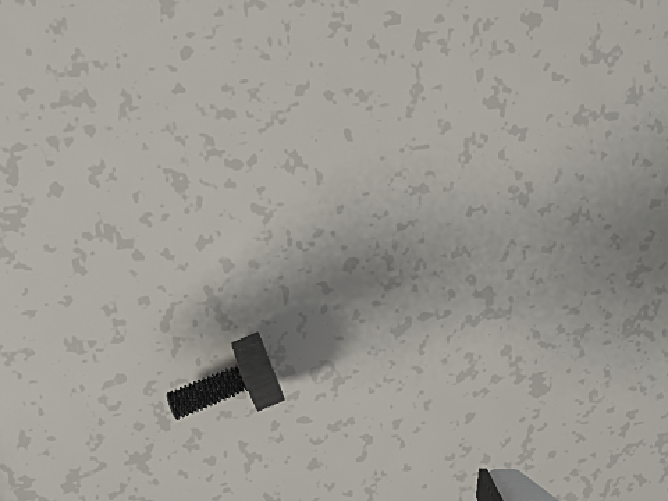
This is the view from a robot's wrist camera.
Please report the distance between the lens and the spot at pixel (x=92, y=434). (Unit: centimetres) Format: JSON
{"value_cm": 17.6}
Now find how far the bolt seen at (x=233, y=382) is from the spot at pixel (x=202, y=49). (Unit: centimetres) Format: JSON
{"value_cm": 8.3}
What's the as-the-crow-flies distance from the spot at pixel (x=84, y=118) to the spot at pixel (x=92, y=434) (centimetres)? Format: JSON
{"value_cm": 8.4}
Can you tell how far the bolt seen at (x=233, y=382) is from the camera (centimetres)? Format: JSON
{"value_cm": 16.9}
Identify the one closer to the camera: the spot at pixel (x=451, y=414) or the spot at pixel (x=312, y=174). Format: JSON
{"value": "spot at pixel (x=312, y=174)"}
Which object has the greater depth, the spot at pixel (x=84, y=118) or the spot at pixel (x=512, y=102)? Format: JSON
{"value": "spot at pixel (x=512, y=102)"}
